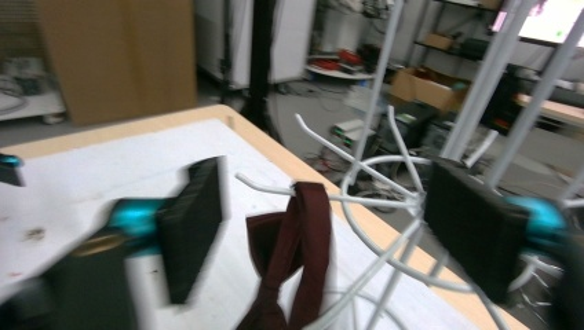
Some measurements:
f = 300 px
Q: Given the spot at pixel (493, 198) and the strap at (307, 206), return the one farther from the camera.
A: the strap at (307, 206)
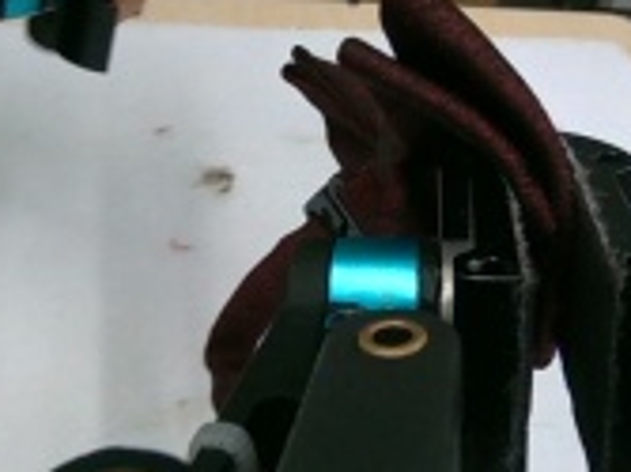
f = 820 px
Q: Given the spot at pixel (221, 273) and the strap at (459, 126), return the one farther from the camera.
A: the spot at pixel (221, 273)
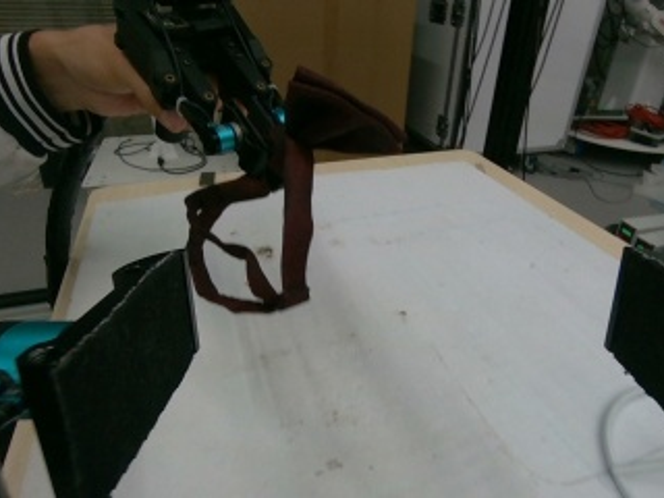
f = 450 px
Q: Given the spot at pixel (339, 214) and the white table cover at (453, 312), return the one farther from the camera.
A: the spot at pixel (339, 214)
